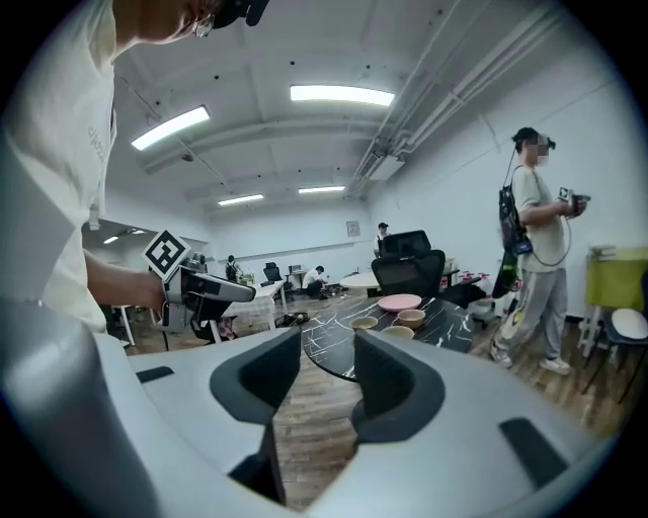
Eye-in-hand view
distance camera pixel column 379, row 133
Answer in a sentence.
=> It's roughly 2.04m from the lens.
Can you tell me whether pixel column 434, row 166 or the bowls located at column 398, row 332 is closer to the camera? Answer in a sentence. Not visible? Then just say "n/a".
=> The bowls located at column 398, row 332 sits closer.
